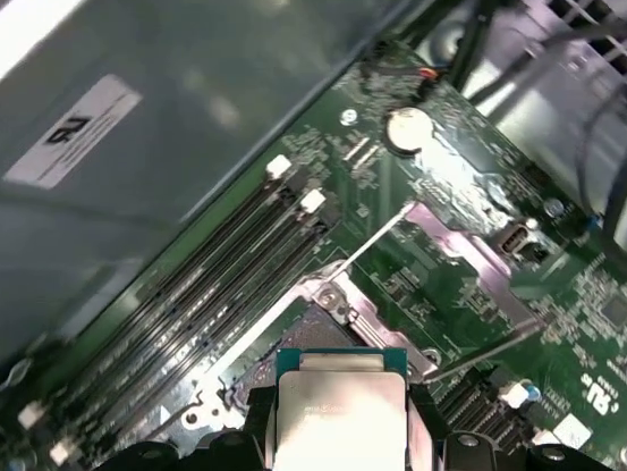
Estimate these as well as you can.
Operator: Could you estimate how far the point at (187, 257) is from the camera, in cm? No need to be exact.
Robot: About 20 centimeters from the camera.
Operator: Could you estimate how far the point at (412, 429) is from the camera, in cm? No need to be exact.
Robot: About 14 centimeters from the camera.
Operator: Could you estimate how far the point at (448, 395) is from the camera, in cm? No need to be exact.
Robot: About 20 centimeters from the camera.
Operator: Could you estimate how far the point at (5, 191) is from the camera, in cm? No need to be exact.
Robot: About 9 centimeters from the camera.
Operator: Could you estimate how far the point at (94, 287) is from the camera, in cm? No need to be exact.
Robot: About 18 centimeters from the camera.
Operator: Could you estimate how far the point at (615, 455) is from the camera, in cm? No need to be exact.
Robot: About 20 centimeters from the camera.
